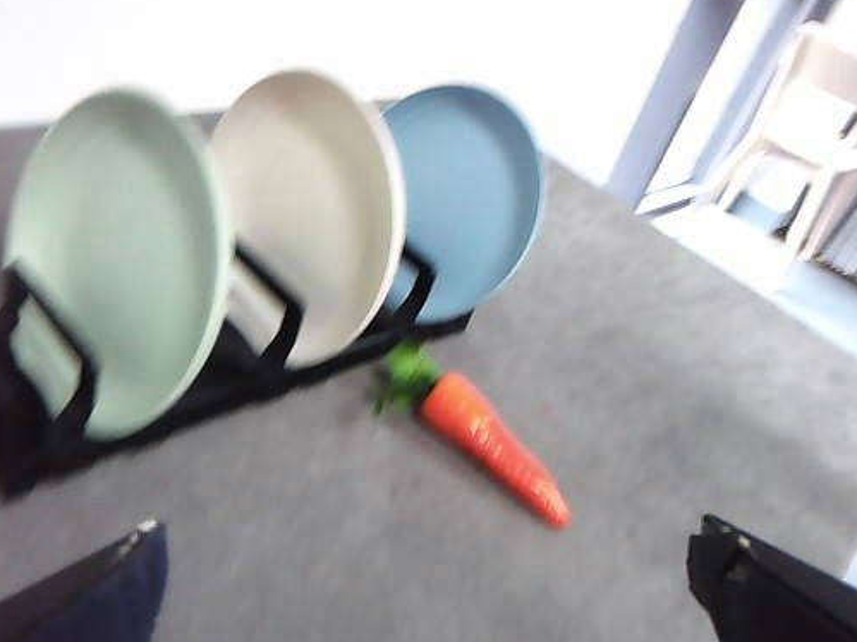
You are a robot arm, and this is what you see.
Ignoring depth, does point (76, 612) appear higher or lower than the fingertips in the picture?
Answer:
lower
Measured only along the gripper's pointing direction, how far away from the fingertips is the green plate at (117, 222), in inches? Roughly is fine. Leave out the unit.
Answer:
15
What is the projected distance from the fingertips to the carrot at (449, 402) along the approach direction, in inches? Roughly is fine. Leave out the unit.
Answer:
16
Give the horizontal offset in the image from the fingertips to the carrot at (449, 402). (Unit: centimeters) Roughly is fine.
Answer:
right 1
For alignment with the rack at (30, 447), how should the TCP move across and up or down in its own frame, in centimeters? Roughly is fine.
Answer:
left 23, then down 12
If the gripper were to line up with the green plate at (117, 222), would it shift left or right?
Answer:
left
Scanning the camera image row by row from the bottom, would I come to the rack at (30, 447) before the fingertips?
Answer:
no
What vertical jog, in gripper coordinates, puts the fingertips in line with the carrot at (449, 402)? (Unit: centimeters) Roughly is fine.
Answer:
down 13
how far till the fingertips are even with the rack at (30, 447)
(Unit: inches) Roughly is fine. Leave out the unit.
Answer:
12
